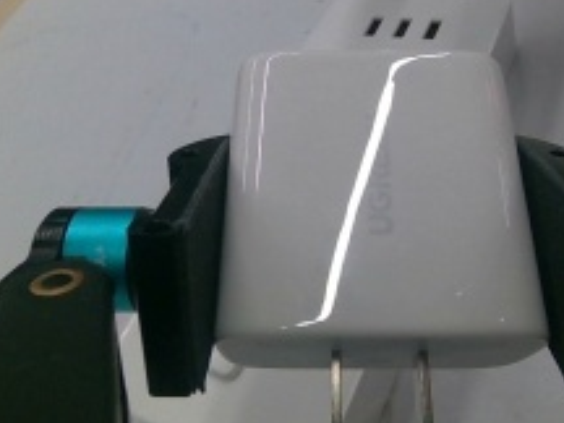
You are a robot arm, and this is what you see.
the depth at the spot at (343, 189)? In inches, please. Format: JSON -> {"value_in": 3.5}
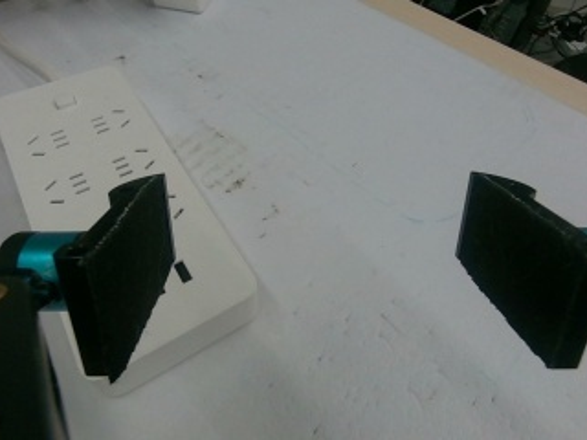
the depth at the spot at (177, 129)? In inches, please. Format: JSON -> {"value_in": 11.6}
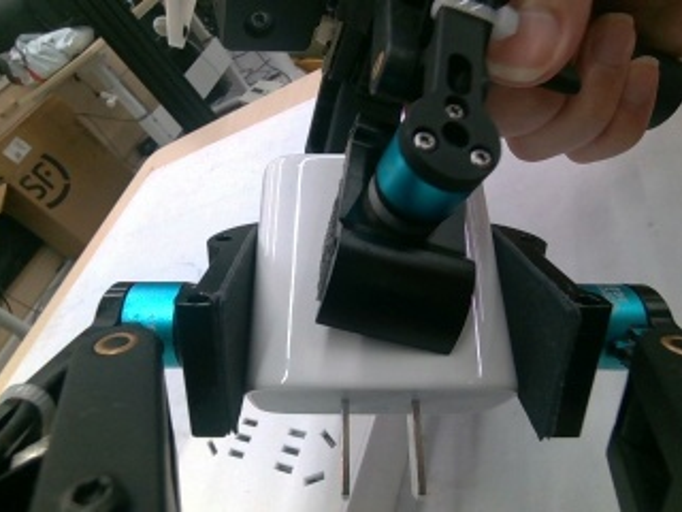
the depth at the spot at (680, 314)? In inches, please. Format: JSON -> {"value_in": 6.4}
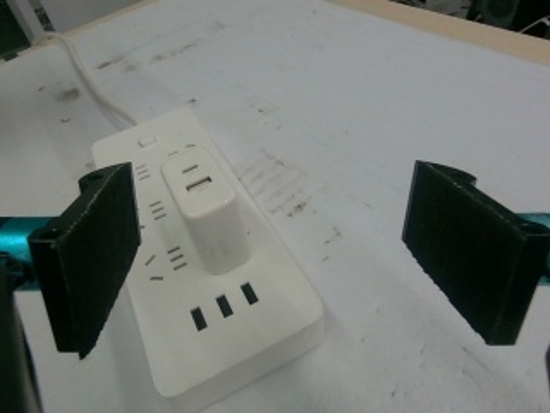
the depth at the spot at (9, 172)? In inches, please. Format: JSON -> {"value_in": 12.7}
